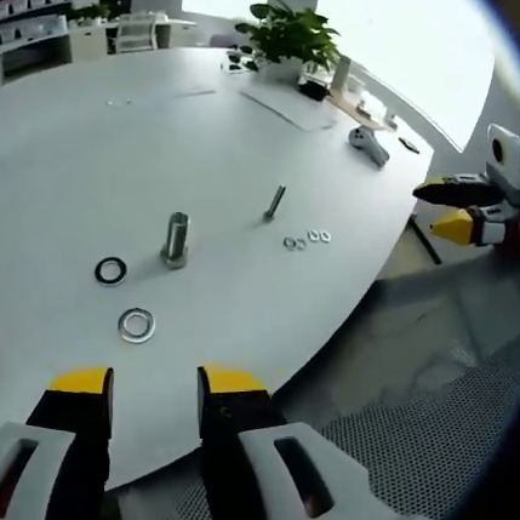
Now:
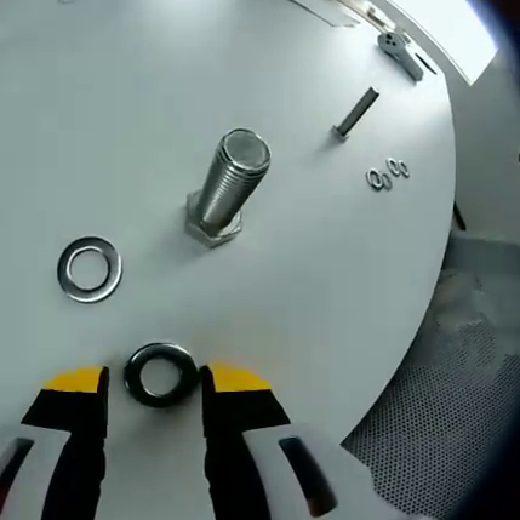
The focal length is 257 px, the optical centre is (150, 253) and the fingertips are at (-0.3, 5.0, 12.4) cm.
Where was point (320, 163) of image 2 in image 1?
[250, 232]
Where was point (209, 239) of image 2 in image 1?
[170, 263]
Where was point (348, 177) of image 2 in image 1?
[270, 241]
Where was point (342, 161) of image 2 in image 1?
[268, 231]
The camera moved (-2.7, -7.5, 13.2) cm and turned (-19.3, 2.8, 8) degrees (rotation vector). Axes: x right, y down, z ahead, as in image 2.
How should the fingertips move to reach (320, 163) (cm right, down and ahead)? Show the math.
Match in image 1: (250, 232)
Lens distortion: too large to triangulate
Depth: about 15.1 cm
Right of the camera: about 12.6 cm
Down from the camera: about -6.7 cm
Offset = (right, down, depth) - fingertips = (12.6, -6.7, 15.1) - (-0.3, 5.0, 12.4) = (12.9, -11.7, 2.7) cm
Between the fingers? no
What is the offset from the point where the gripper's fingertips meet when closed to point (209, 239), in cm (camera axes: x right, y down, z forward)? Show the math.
Match in image 1: (170, 263)
Lens distortion: small
Without the rotation = (170, 263) rotated by (19.3, -2.8, -8) degrees = (153, 172)
Parallax in y = 172 - 239 = -67 px
Pixels from centre = 172 - 253 = -81 px
Depth = (focal length * move down - pixels from centre * move ahead) / parallax = (257 * (-7.5) - (-81) * 13.2) / (-67) = (-1927.5 - (-1069.2)) / (-67) = -858.3 / (-67) = 12.8 cm
Right of the camera = (x - centre x) * depth / focal length = (209 - 150) * 12.8 / 257 = 2.9 cm
Down from the camera = (y - centre y) * depth / focal length = (239 - 253) * 12.8 / 257 = -0.7 cm
Offset = (right, down, depth) - fingertips = (2.9, -0.7, 12.8) - (-0.3, 5.0, 12.4) = (3.2, -5.7, 0.4) cm
Between the fingers? no
